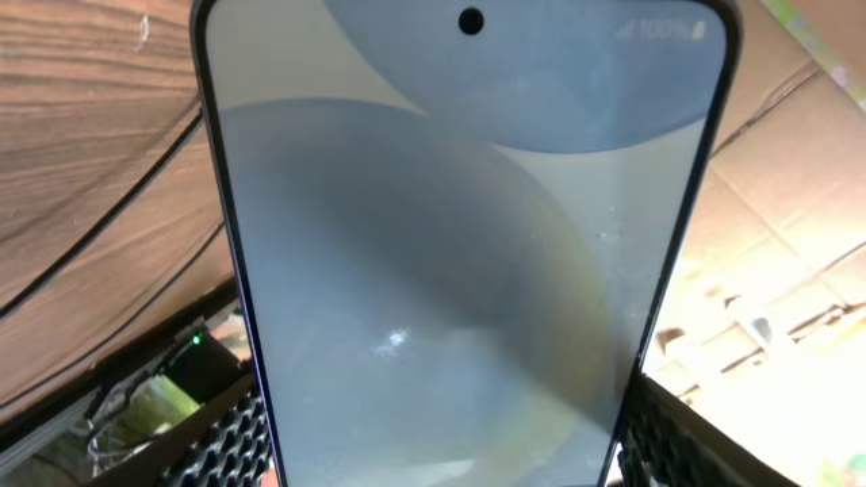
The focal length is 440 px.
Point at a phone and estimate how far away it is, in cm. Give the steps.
Pixel: (462, 141)
Endpoints: (232, 243), (678, 243)
Size in pixels = 678 - 232 = 446 px
Physical size ≈ 7.5 cm
Depth = focal length * physical size / size in pixels = 440 * 7.5 / 446 = 7.4 cm
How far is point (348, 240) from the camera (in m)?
0.074
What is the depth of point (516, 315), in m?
0.081
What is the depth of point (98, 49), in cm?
15.9
